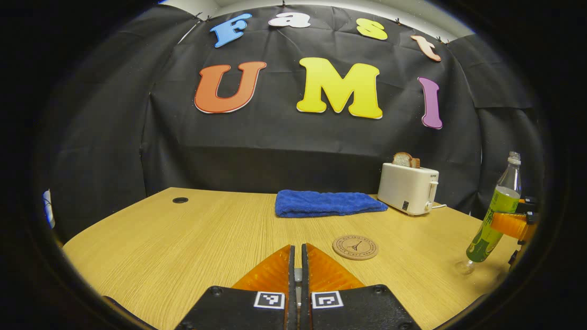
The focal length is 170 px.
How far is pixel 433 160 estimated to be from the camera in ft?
1.90

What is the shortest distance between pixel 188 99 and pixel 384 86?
826 millimetres

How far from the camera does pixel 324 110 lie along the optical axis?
0.58 metres

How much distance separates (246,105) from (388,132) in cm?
54.7

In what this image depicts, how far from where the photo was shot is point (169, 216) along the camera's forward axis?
313mm

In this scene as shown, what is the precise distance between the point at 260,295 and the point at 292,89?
66.7 centimetres

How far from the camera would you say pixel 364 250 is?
0.25m

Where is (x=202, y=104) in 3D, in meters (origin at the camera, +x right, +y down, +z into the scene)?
(-0.368, -0.287, 0.584)

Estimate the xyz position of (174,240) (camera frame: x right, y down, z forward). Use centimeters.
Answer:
(-21.8, 15.0, 22.3)

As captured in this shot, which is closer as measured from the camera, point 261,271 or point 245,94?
point 261,271

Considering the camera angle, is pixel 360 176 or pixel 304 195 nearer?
pixel 304 195

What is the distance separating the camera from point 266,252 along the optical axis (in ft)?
0.79

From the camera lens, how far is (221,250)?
229 millimetres

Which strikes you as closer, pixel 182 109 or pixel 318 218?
pixel 318 218

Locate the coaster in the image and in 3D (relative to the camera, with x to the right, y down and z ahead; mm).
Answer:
(355, 247), at (113, 168, 260)

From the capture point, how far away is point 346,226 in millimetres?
354

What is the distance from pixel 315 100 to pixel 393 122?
0.32m

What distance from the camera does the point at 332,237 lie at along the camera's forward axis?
300mm
